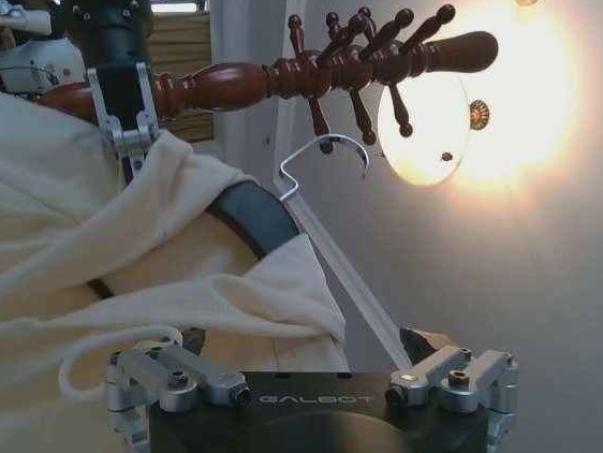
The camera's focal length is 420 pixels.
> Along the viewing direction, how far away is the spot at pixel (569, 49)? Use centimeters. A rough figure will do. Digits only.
161
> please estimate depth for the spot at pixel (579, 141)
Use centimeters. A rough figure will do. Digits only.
164
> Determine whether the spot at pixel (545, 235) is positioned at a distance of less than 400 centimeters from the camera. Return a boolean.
true
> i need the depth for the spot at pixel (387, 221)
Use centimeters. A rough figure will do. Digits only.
289
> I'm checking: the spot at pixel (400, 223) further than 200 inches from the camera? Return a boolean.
false
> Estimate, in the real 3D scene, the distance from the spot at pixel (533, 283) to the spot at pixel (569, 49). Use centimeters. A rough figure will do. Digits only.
98
